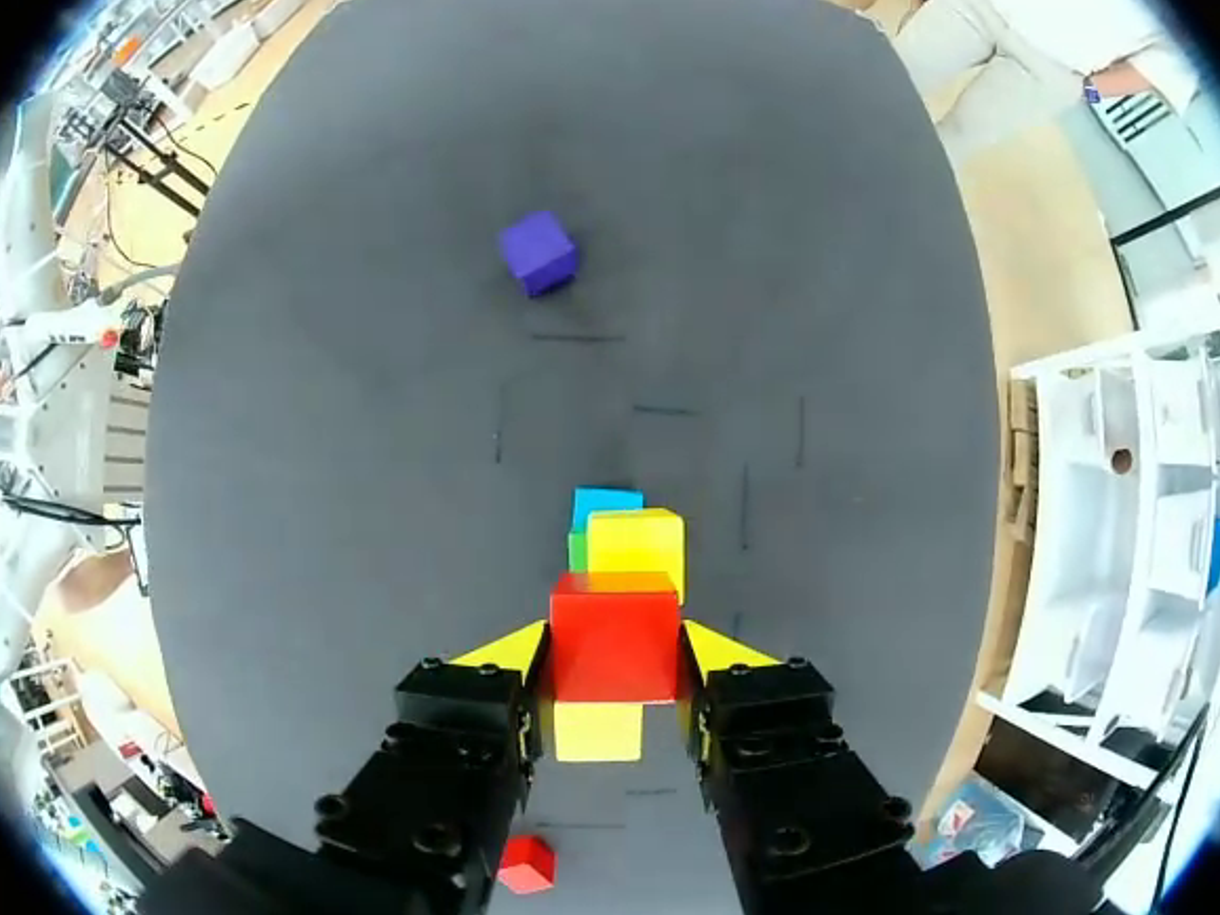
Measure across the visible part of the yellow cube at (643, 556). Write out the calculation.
Physical size ≈ 3.1 cm
Opposite edges: (586, 556), (685, 556)
Size in pixels = 685 - 586 = 99 px
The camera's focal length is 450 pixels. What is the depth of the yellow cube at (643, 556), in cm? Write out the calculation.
Distance from the camera = focal length * physical size / size in pixels = 450 * 3.1 / 99 = 14.1 cm
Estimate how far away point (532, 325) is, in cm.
22.6
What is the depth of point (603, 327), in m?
0.230
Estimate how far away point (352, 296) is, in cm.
21.8
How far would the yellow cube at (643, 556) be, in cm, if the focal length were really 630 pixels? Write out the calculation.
Distance from the camera = focal length * physical size / size in pixels = 630 * 3.1 / 99 = 19.7 cm
